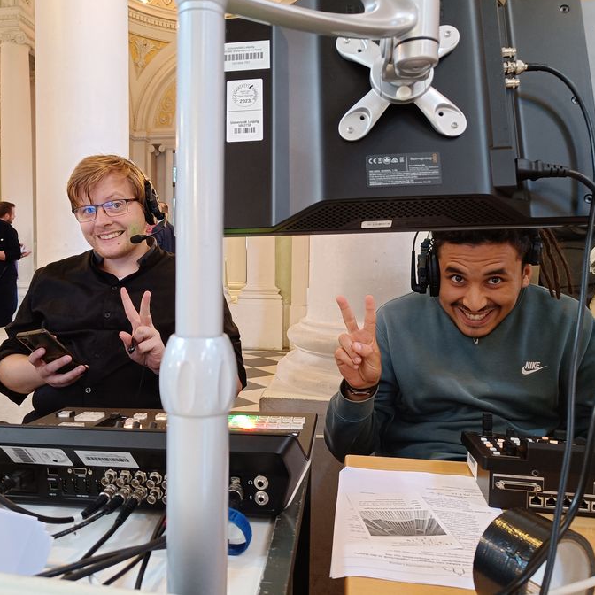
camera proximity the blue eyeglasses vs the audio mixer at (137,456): The audio mixer
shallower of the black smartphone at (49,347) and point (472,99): Point (472,99)
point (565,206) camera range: 0.73 m
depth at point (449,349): 1.36 m
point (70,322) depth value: 1.47 m
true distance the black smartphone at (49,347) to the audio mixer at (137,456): 0.54 m
